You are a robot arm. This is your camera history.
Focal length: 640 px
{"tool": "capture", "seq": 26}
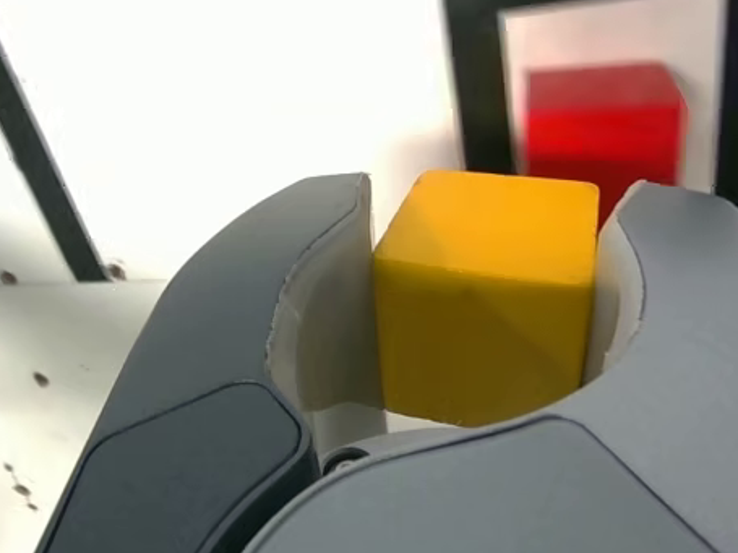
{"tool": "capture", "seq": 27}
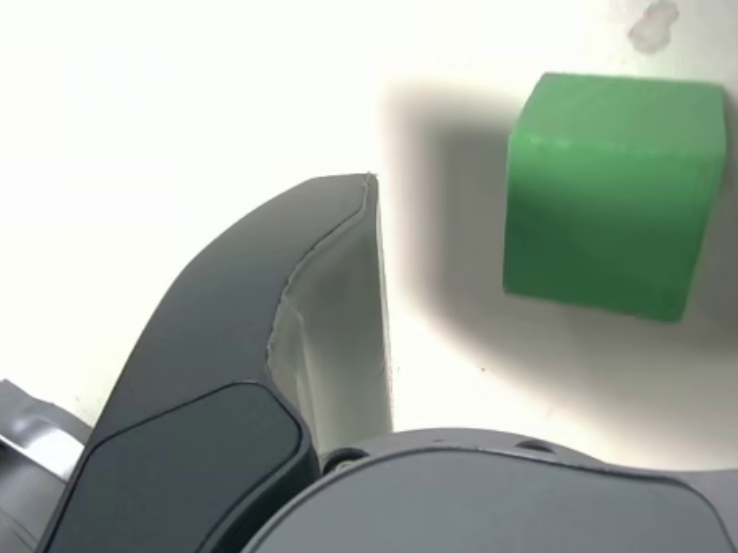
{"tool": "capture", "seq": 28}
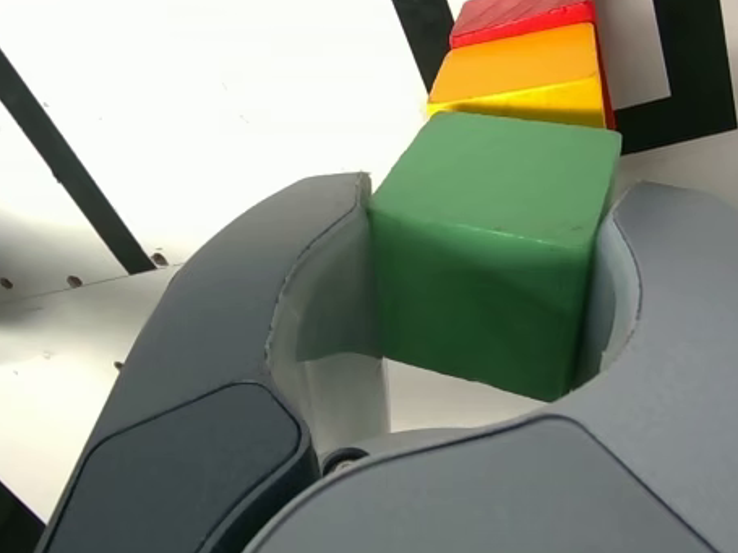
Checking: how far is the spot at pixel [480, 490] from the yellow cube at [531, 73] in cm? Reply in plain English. The distance is about 11.1 centimeters.
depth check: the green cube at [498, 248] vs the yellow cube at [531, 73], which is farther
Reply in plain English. The yellow cube.
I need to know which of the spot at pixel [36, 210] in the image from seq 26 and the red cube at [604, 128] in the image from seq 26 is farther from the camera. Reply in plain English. That's the spot at pixel [36, 210] in the image from seq 26.
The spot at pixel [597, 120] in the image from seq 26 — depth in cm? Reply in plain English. 16.0 centimeters or so.
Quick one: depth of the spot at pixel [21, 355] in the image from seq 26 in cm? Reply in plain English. Roughly 34.1 centimeters from the viewpoint.
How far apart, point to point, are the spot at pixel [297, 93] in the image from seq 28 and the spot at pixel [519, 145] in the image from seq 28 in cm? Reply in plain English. I'd say 14.4 centimeters.
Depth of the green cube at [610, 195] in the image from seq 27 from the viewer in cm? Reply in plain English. That's 12.3 centimeters.
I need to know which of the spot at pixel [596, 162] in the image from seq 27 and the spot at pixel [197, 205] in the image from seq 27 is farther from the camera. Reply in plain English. The farther one is the spot at pixel [197, 205] in the image from seq 27.
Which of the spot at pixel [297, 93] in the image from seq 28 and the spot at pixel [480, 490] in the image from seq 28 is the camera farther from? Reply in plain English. I think the spot at pixel [297, 93] in the image from seq 28.
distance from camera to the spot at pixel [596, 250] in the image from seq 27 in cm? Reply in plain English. Around 13.1 centimeters.
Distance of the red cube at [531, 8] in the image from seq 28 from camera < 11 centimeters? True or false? false
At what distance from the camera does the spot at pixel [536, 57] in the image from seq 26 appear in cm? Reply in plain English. 19.4 centimeters or so.
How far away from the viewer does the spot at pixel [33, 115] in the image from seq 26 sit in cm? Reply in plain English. About 25.3 centimeters.
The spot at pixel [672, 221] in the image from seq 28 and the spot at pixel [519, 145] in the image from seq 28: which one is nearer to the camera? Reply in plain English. The spot at pixel [672, 221] in the image from seq 28 is closer to the camera.
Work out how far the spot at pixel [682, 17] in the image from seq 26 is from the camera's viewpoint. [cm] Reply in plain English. I'd say 17.8 centimeters.
